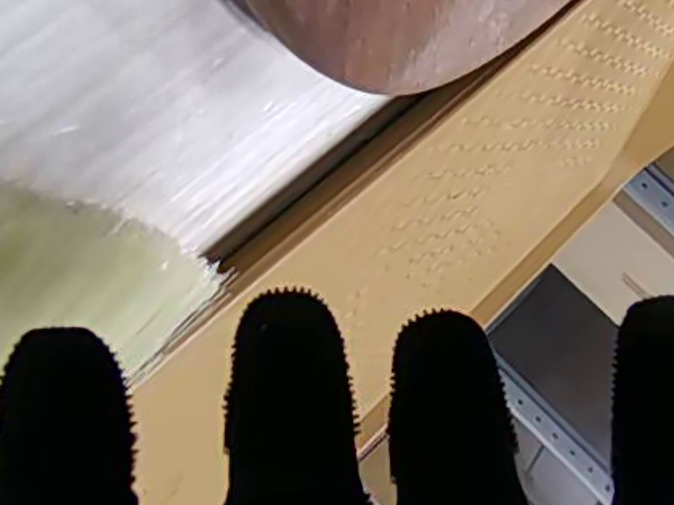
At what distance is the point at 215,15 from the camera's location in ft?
0.480

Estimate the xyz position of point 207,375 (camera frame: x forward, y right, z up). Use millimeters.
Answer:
(236, -35, -34)

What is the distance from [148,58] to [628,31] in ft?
0.805

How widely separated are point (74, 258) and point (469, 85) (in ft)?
0.384

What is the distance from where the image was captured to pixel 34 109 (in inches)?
5.05

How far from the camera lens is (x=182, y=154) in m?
0.166

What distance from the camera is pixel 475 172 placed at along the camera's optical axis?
312mm

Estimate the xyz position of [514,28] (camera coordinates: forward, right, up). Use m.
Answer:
(0.214, 0.042, 0.053)

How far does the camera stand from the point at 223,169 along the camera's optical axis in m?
0.181

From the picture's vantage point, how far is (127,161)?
6.04 inches

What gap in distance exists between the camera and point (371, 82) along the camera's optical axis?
171 mm

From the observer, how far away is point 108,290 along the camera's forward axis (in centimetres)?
16.0

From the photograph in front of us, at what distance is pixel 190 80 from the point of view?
0.501 feet

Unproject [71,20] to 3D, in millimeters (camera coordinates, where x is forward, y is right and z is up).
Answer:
(123, -37, 32)

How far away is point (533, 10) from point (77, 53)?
124mm
